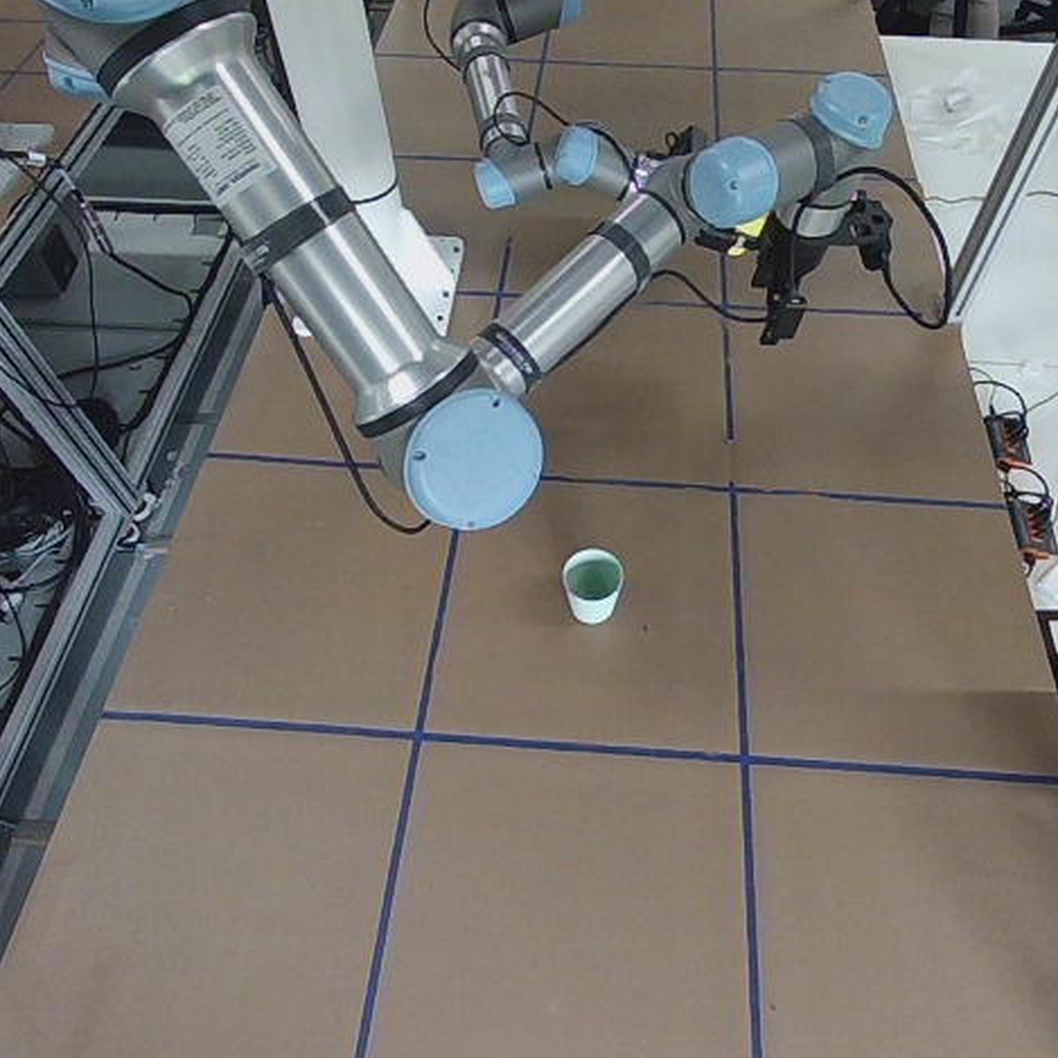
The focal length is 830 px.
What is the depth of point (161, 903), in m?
0.916
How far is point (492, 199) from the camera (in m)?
1.313
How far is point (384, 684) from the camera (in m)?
1.060
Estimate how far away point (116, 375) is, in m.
2.338
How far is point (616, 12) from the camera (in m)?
2.085
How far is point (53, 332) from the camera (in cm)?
244.0
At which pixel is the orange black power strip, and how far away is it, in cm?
(1025, 497), 131.0 cm
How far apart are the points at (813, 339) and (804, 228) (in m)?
0.561
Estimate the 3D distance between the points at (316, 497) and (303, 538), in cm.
7.1
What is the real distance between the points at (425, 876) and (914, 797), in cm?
57.3
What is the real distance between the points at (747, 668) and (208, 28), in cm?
87.4
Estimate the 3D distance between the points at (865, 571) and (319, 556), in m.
0.761
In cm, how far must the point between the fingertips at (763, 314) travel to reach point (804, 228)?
18.8
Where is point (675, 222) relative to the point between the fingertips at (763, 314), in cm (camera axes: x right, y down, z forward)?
-13.5, -5.3, -19.3
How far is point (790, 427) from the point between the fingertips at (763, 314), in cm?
28.2
